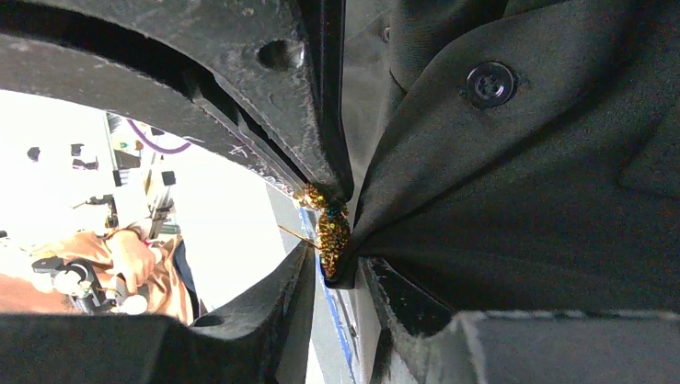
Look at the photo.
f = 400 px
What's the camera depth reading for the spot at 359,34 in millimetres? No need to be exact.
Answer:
It's 229 mm away.
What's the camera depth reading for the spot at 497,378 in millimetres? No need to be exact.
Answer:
It's 30 mm away.
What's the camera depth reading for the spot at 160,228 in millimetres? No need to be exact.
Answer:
It's 1003 mm away.
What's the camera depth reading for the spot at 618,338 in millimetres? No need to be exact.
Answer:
It's 32 mm away.
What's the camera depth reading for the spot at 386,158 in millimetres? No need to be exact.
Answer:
It's 127 mm away.
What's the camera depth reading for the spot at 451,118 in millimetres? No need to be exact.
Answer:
It's 122 mm away.
